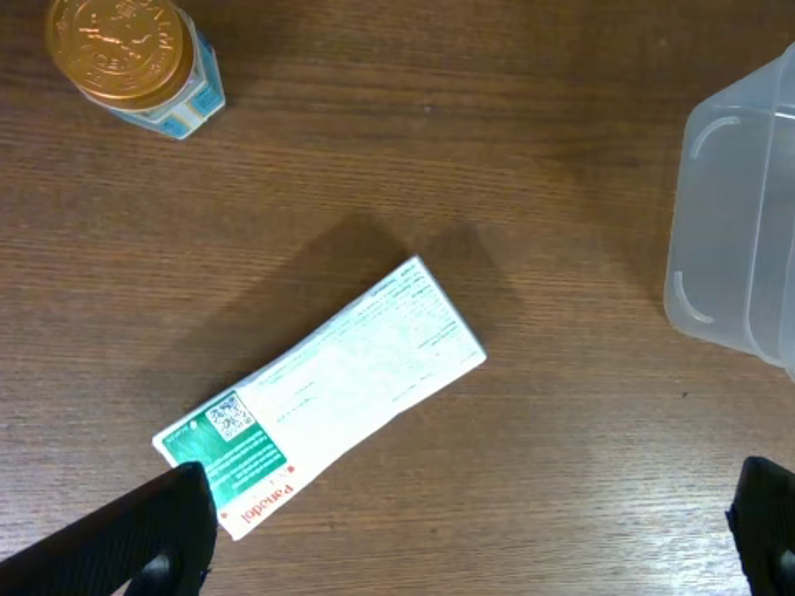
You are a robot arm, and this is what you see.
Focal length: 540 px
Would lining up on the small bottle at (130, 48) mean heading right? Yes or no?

no

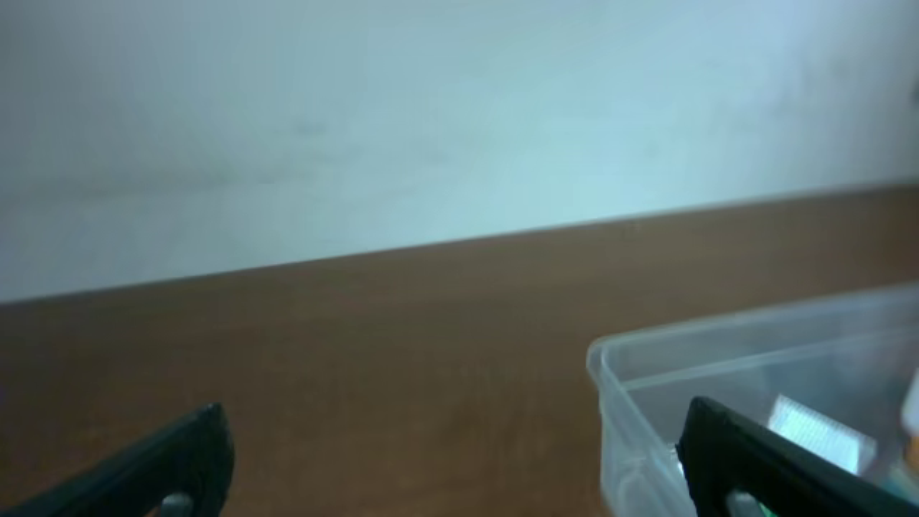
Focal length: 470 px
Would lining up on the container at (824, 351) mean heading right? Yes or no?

yes

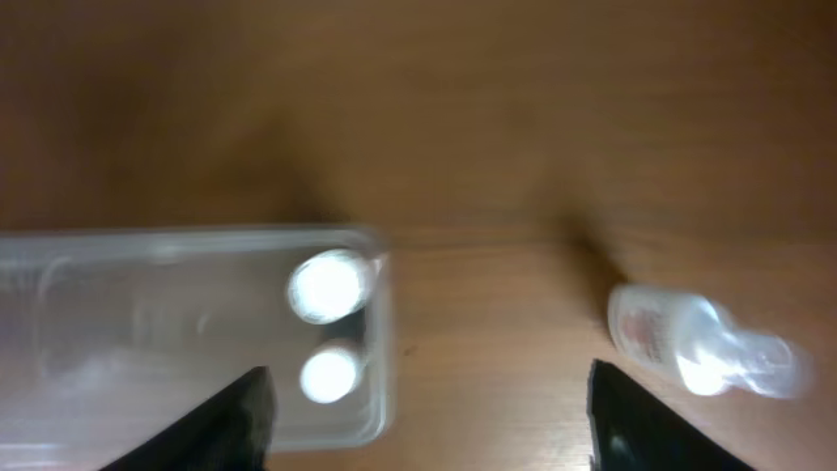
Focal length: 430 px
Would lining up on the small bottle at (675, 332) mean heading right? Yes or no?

yes

